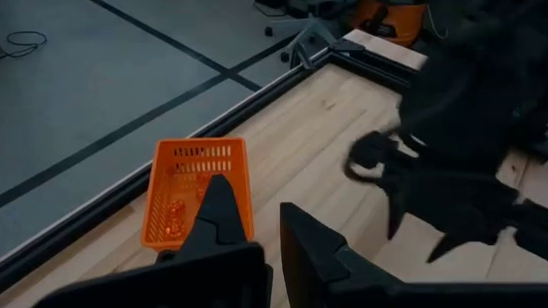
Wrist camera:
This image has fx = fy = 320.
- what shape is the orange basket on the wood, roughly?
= it's roughly rectangular.
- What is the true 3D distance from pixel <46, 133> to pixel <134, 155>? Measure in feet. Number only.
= 1.7
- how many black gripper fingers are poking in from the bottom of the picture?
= two fingers
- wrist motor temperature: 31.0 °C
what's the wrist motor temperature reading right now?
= the wrist motor is reading 31.0 °C.
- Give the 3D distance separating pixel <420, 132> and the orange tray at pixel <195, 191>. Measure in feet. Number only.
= 1.0
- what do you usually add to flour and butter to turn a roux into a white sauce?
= milk
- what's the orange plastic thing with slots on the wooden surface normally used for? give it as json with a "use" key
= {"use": "holding and carrying small items"}
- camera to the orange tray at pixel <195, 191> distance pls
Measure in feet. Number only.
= 1.4
